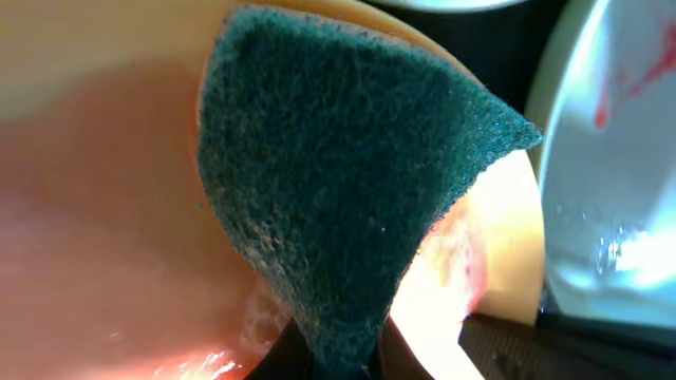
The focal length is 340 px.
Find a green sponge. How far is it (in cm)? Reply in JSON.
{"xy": [338, 179], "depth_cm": 7.5}
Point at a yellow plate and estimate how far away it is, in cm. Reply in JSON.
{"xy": [95, 211], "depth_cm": 8.2}
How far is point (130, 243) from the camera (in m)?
0.087
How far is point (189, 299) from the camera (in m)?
0.097
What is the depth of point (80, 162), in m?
0.076
